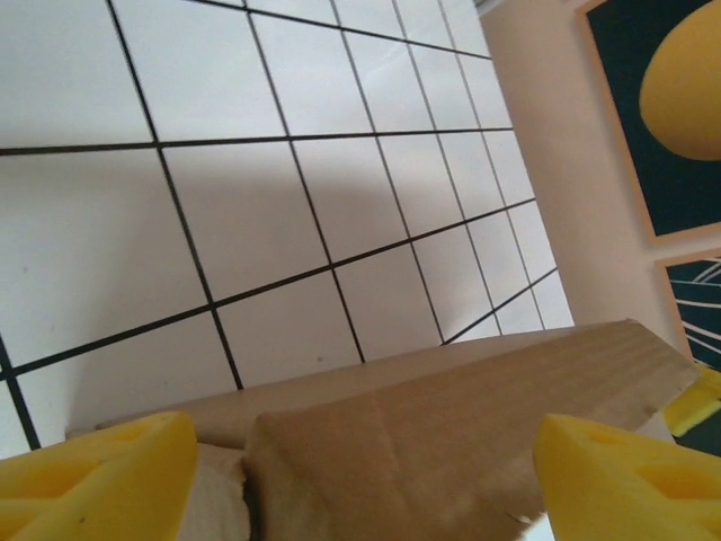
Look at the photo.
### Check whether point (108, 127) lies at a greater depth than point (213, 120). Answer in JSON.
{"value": false}

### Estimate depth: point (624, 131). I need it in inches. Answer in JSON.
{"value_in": 22.6}

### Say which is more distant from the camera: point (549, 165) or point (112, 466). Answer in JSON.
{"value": "point (549, 165)"}

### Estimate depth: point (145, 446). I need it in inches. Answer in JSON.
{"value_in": 3.0}

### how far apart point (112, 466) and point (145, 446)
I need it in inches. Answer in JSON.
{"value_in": 0.3}

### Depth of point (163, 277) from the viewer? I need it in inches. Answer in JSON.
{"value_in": 9.8}

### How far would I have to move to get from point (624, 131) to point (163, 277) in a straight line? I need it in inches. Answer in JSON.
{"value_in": 23.3}

